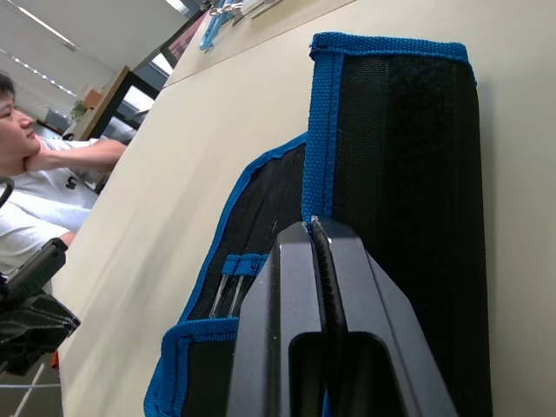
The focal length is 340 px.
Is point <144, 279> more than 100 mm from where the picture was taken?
yes
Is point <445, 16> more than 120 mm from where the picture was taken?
yes
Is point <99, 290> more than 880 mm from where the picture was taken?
no
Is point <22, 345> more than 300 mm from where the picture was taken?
no
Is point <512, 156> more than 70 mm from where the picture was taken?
yes
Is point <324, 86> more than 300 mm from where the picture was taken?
no
